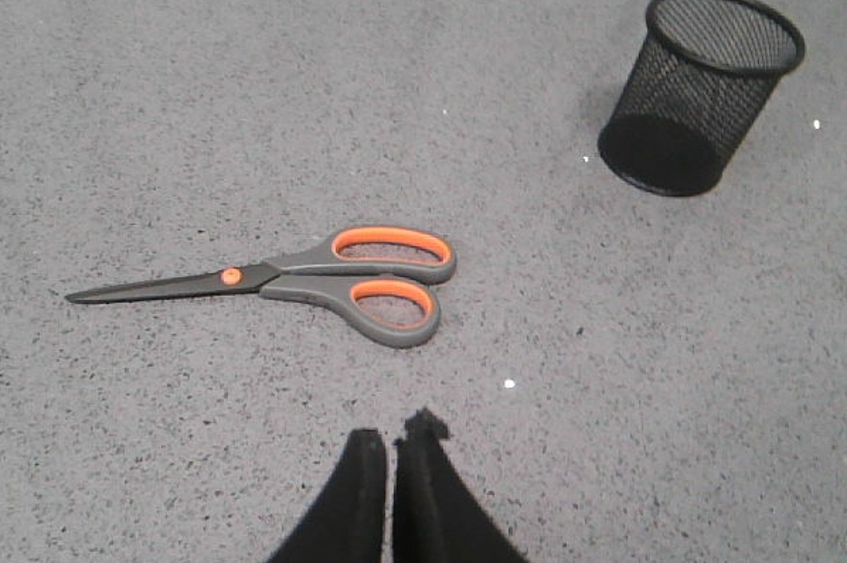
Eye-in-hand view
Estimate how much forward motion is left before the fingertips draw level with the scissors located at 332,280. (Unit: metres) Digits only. 0.245
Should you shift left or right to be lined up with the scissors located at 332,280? left
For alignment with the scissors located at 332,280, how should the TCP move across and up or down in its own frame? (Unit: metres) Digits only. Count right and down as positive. -0.029, 0.056
